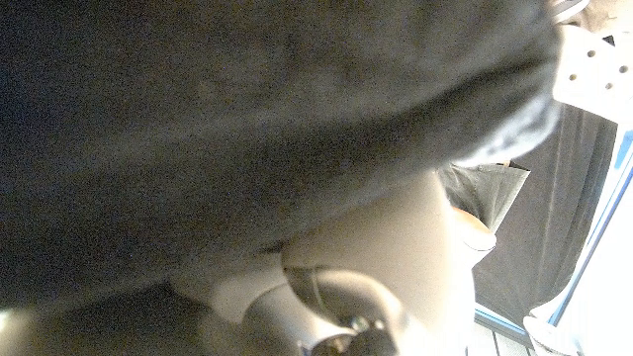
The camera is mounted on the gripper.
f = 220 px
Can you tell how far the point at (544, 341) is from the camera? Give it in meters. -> 1.227
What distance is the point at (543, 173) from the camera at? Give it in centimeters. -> 129.5
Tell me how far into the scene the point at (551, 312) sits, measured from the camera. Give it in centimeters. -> 138.8
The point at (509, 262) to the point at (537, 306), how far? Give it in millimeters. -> 285
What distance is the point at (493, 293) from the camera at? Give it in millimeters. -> 1577
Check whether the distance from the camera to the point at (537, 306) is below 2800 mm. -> Yes
